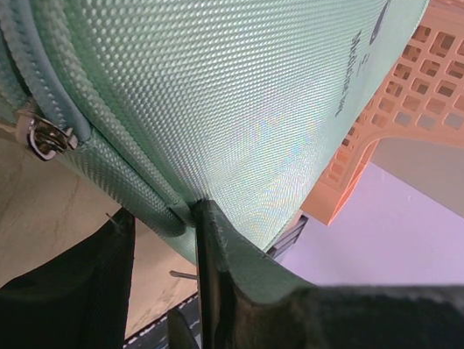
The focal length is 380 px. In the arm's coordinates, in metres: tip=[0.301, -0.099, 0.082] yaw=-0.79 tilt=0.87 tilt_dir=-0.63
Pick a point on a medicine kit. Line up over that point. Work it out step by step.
Medicine kit: at (209, 45)
Where the gripper would land: (172, 208)
Gap right in the image ≈ 0.006 m
Gap up in the image ≈ 0.070 m
Image right, in the arm's axes = (cos(yaw), sin(yaw)) = (cos(-0.79), sin(-0.79)) = (0.704, -0.710)
Image up, in the arm's axes = (-sin(yaw), cos(yaw)) = (0.710, 0.704)
Move = gap right × image right + gap up × image up = 0.006 × (0.704, -0.710) + 0.070 × (0.710, 0.704) = (0.054, 0.045) m
Target = tip + move = (0.301, -0.099) + (0.054, 0.045) = (0.355, -0.054) m
Length of the move = √(0.054² + 0.045²) = 0.070 m
Lined up before moving (within 0.02 m)? 0.070 ≥ 0.02, so no
